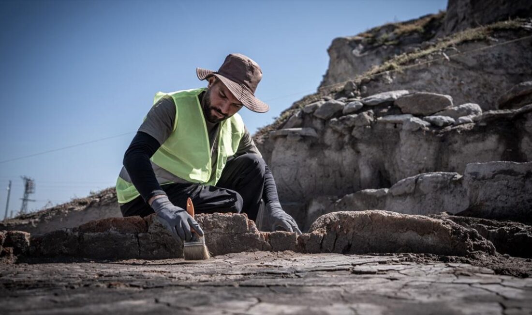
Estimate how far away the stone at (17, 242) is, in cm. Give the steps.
Endpoints: (0, 242), (30, 242)
True size ≈ 18.9 cm
Size in pixels = 30 − 0 = 30 px
Focal length ≈ 430 px
Depth = focal length × true size ÷ size in pixels = 430 × 18.9 ÷ 30 = 270.9 cm
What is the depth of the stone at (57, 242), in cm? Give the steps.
Endpoints: (30, 245), (79, 241)
True size ≈ 31.0 cm
Size in pixels = √((79 − 30)² + (245 − 241)²) = 49 px
Depth = focal length × true size ÷ size in pixels = 430 × 31.0 ÷ 49 = 272.0 cm
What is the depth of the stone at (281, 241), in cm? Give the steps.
Endpoints: (269, 241), (297, 241)
True size ≈ 18.7 cm
Size in pixels = 297 − 269 = 28 px
Depth = focal length × true size ÷ size in pixels = 430 × 18.7 ÷ 28 = 287.2 cm
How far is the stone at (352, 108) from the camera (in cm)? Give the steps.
Endpoints: (342, 112), (363, 103)
True size ≈ 37.8 cm
Size in pixels = √((363 − 342)² + (112 − 103)²) = 23 px
Depth = focal length × true size ÷ size in pixels = 430 × 37.8 ÷ 23 = 706.7 cm
